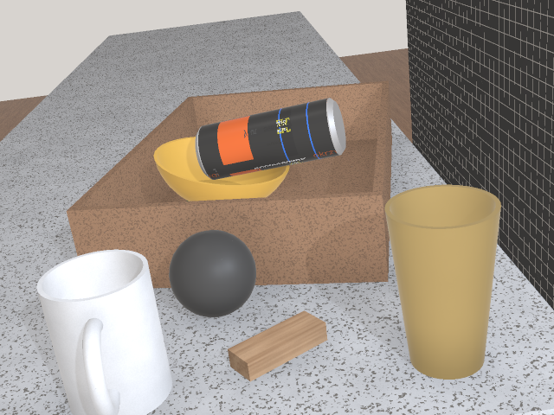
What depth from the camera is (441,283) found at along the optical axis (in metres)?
0.414

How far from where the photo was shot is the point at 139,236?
0.590 m

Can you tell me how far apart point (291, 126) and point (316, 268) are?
0.136m

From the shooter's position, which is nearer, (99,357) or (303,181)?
(99,357)

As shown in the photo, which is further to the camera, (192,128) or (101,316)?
(192,128)

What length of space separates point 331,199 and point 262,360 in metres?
0.143

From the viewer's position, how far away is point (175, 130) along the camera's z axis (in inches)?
33.57

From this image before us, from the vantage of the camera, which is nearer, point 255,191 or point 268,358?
point 268,358

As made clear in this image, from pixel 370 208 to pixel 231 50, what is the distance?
1.210 metres

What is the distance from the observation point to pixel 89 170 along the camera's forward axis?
93.9 centimetres

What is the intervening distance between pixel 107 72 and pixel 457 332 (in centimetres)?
133.6

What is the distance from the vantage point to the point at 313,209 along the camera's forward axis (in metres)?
0.556

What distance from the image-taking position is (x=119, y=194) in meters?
0.683

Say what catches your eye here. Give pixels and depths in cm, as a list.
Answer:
- cup (445, 274): 41.1 cm
- can (271, 139): 64.1 cm

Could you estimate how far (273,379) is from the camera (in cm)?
46.8

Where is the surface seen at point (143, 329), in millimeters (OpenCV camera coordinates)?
(-82, 75, 436)

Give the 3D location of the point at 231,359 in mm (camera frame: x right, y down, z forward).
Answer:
(-31, 103, 482)

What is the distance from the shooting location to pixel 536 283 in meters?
1.453
